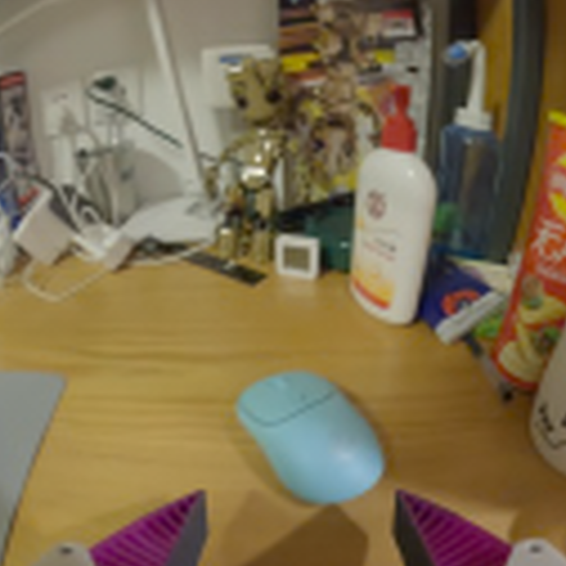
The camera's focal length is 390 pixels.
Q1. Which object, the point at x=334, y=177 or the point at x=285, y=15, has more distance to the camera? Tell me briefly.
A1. The point at x=334, y=177 lies farther out.

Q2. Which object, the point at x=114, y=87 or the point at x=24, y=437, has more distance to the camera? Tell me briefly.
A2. The point at x=114, y=87 lies farther out.

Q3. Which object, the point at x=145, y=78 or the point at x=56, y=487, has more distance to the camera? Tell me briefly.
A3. The point at x=145, y=78 lies farther out.

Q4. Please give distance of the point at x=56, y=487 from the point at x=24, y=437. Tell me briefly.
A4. That's roughly 2.4 in.

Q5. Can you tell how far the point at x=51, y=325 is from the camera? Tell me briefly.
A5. 14.3 in, roughly.

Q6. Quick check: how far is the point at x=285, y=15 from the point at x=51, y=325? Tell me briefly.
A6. 17.6 in or so.

